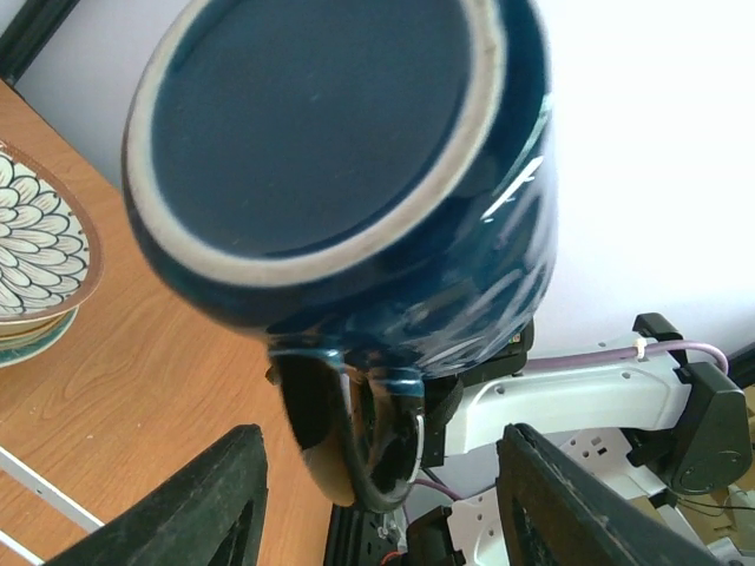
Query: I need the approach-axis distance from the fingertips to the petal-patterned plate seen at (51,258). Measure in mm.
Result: Roughly 300 millimeters.
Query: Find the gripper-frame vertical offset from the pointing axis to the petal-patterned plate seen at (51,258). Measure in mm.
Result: Down 76 millimeters.
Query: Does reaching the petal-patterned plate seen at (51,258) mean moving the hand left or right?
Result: Left.
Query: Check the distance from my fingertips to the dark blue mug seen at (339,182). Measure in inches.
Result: Roughly 2.2 inches.
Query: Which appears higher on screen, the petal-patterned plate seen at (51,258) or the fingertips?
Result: The petal-patterned plate seen at (51,258).
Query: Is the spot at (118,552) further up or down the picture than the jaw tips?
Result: Down.
